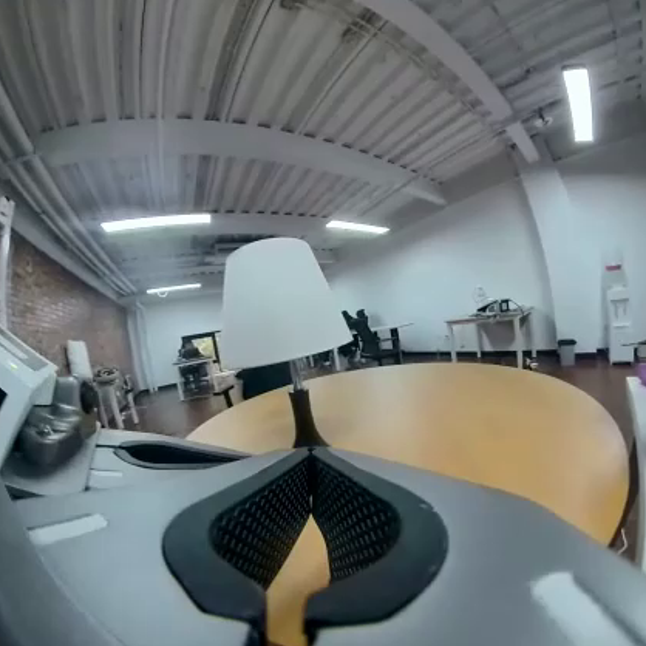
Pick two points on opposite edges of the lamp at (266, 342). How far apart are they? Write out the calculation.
Physical span ≈ 17.8 cm
Edges: (221, 342), (346, 342)
Span in the image = 346 - 221 = 125 px
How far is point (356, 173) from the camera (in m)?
2.452
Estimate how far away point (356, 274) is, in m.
5.489
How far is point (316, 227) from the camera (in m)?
4.147
